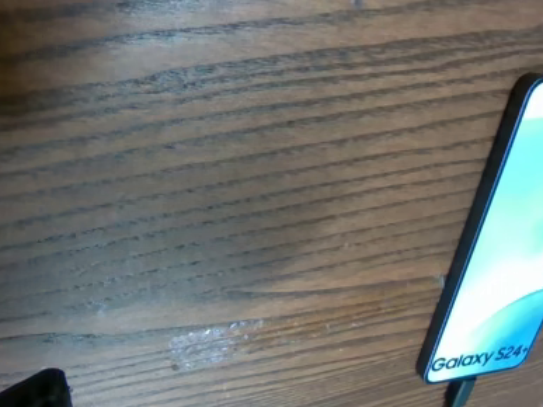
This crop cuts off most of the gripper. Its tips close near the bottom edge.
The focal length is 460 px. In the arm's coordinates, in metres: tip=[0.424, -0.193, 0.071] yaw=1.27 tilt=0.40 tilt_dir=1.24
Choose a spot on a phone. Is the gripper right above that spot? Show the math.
Phone: pixel (532, 230)
Going straight down, the gripper lands at: (206, 239)
Gap right in the picture ≈ 0.151 m
Gap up in the picture ≈ -0.021 m
Picture right, in the arm's axes = (cos(yaw), sin(yaw)) = (cos(1.27), sin(1.27)) = (0.296, 0.955)
Picture up, in the arm's axes = (-sin(yaw), cos(yaw)) = (-0.955, 0.296)
Move = gap right × picture right + gap up × picture up = 0.151 × (0.296, 0.955) + (-0.021) × (-0.955, 0.296) = (0.065, 0.138) m
Target = tip + move = (0.424, -0.193) + (0.065, 0.138) = (0.489, -0.055) m
Length of the move = √(0.065² + 0.138²) = 0.153 m
Lined up (within 0.02 m)? 0.153 ≥ 0.02, so no
